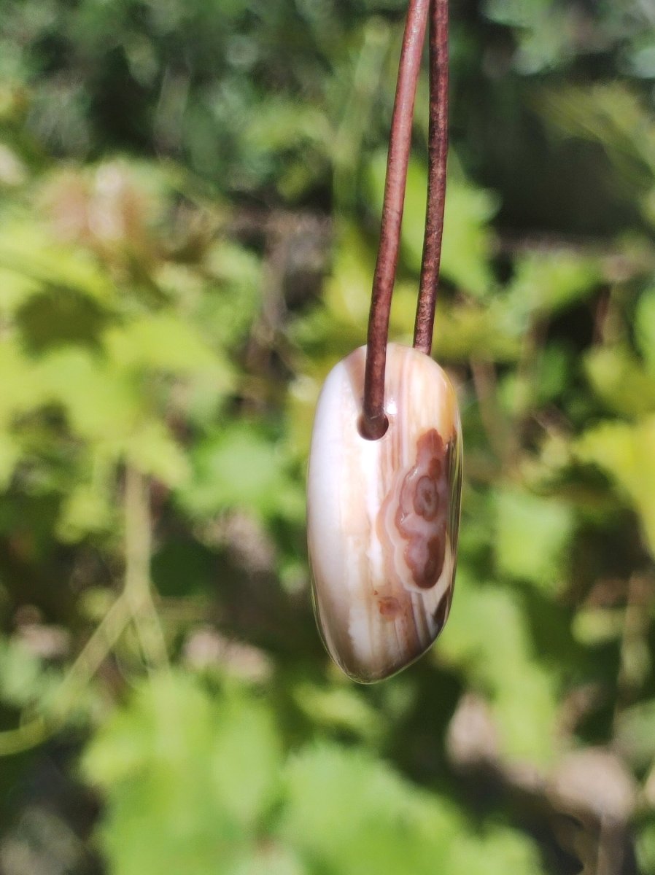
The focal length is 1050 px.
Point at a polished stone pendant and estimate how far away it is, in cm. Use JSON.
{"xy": [384, 515], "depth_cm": 12.0}
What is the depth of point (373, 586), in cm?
12.2
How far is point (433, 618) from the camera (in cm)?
12.6
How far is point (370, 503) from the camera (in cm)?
12.0
